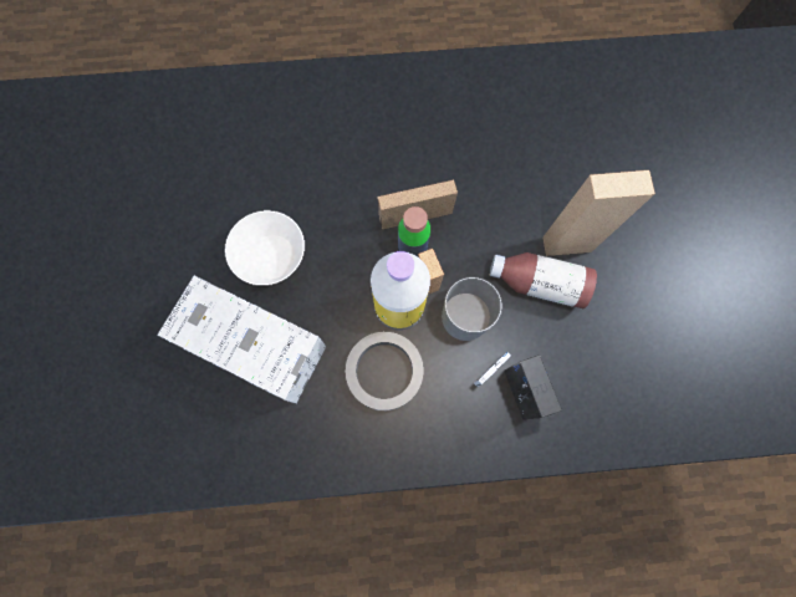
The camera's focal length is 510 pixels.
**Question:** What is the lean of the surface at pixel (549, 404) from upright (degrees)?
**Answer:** approx. 90°

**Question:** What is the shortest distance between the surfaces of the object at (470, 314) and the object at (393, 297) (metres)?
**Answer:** approx. 0.024 meters

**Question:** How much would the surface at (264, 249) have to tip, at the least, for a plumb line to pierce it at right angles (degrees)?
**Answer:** approx. 0°

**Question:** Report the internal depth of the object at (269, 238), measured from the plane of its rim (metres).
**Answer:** approx. 0.040 meters

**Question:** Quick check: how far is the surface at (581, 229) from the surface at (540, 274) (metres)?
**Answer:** approx. 0.077 meters

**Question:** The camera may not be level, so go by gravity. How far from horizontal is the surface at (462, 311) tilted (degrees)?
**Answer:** approx. 0°

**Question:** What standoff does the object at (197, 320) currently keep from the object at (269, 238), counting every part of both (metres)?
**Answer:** approx. 0.026 meters

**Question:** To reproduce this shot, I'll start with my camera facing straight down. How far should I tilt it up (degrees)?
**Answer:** approx. 15°

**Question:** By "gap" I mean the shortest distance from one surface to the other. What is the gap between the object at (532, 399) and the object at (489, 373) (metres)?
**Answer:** approx. 0.009 meters

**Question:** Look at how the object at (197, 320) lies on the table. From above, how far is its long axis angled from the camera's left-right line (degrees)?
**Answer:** approx. 26°

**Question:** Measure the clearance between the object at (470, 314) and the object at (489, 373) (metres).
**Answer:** approx. 0.038 meters

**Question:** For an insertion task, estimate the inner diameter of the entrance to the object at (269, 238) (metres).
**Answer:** approx. 0.104 meters

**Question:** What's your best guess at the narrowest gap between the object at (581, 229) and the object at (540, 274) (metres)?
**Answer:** approx. 0.016 meters

